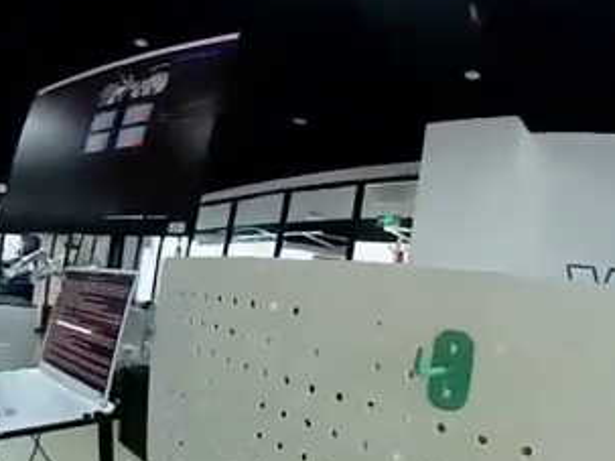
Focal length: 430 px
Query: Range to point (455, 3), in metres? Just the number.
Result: 2.06
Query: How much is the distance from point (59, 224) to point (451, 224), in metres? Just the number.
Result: 2.52
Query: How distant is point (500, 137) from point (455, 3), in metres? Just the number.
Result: 1.08
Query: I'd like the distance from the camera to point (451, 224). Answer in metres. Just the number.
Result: 2.80
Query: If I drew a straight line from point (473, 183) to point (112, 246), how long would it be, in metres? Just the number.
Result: 2.49
